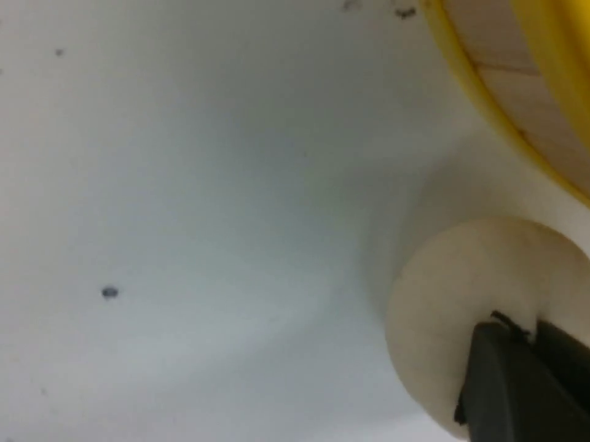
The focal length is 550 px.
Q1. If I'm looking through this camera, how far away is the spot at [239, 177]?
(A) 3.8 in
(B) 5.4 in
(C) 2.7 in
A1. B

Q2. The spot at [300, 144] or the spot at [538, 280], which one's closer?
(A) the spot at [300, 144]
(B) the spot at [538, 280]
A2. B

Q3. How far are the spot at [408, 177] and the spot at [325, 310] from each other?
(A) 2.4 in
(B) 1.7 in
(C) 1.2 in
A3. B

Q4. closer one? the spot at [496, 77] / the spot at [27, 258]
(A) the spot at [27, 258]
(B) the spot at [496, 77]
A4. B

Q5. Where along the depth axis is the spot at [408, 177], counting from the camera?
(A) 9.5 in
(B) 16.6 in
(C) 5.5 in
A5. C

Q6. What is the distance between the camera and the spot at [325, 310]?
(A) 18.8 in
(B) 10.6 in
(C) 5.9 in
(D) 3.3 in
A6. C

